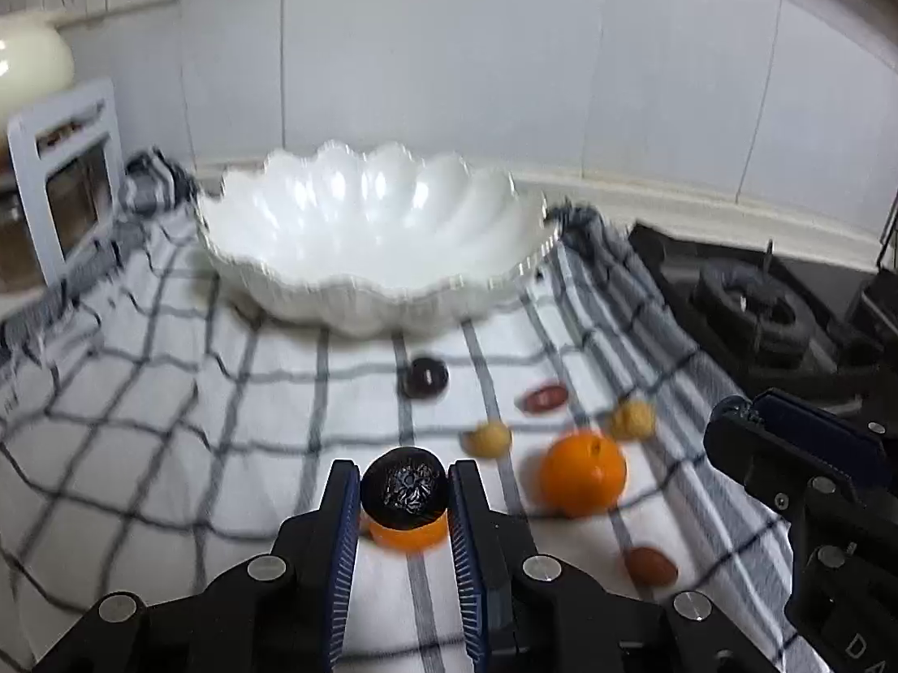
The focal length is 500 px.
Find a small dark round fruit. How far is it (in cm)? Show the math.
Position in the image: (406, 485)
Opposite edges: (404, 447), (404, 529)
Size in pixels = 529 - 447 = 82 px
True size ~ 2.2 cm
Distance = focal length * true size / size in pixels = 500 * 2.2 / 82 = 13.4 cm
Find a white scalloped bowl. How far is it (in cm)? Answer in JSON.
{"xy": [383, 240], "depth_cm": 45.3}
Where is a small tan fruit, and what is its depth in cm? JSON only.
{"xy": [487, 442], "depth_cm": 26.2}
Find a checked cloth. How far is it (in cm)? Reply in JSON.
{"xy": [135, 434], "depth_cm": 26.5}
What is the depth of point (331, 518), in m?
0.091
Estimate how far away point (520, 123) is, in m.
0.500
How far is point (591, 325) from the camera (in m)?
0.352
